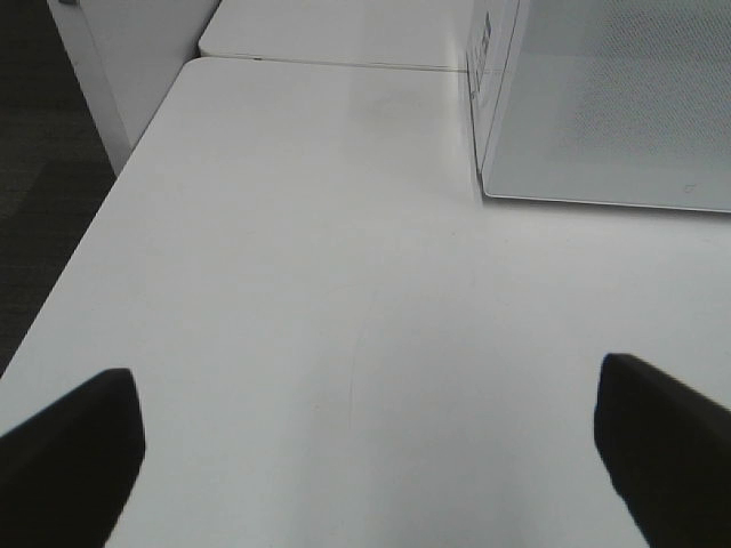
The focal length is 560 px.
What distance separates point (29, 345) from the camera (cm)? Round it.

roughly 42 centimeters

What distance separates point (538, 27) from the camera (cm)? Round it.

roughly 40 centimeters

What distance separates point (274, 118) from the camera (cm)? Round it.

roughly 62 centimeters

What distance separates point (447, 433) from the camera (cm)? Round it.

roughly 38 centimeters

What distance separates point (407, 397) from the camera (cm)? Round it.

roughly 40 centimeters

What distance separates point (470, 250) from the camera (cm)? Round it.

roughly 49 centimeters

